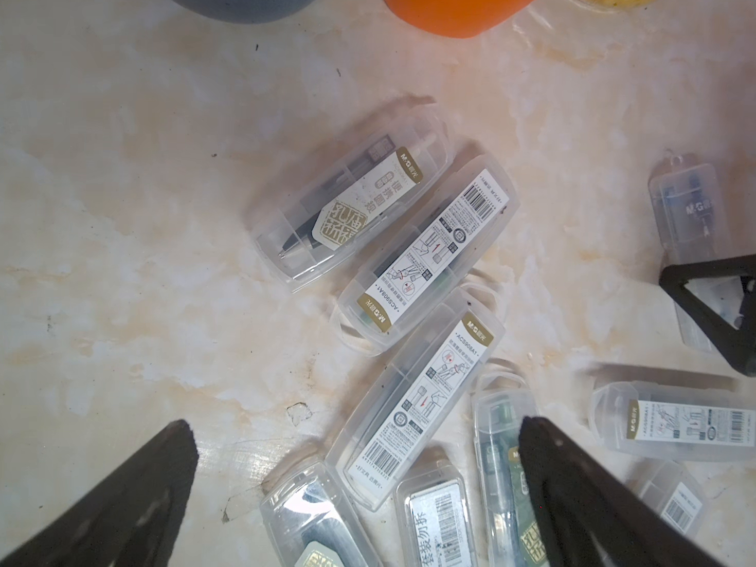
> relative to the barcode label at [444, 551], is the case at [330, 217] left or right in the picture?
left
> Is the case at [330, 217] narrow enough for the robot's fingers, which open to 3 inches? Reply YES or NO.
YES
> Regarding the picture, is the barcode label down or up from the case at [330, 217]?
down
